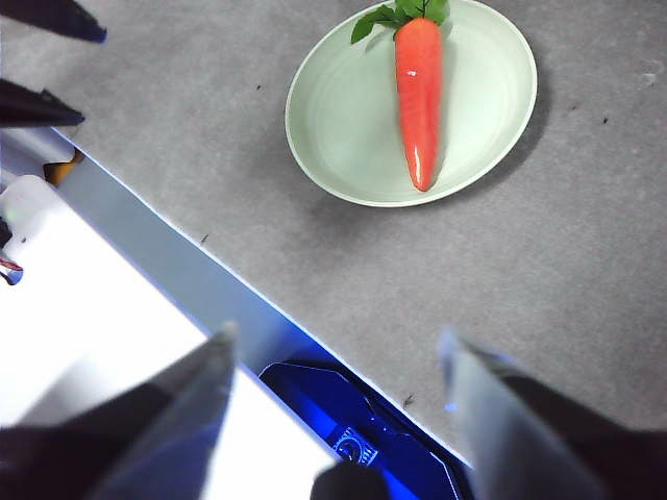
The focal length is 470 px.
depth of the plate at (344, 135)
(Unit: millimeters) Digits only. Answer "None" if you can't see it.
Answer:
401
If I'm looking through this camera, how far away is pixel (146, 154), in millimeters? Digits only.
Answer:
459
distance from camera to pixel (381, 484), in millimeters? Digits only.
Answer:
110
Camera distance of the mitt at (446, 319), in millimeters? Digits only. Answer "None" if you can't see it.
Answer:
None
